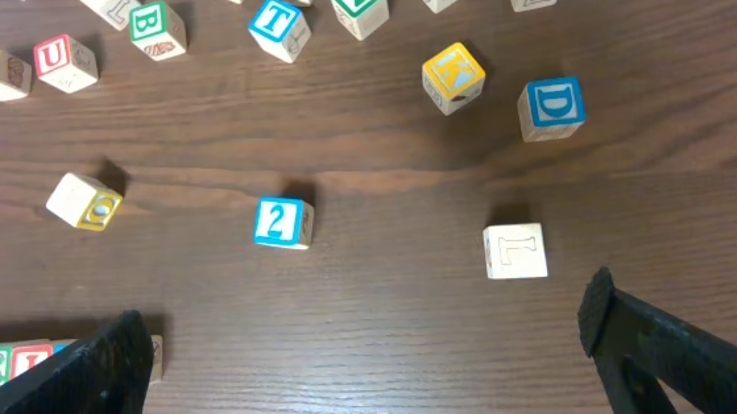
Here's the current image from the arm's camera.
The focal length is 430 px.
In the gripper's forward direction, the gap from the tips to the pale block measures 13.5 cm.
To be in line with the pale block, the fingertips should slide 9.1 cm to the right.
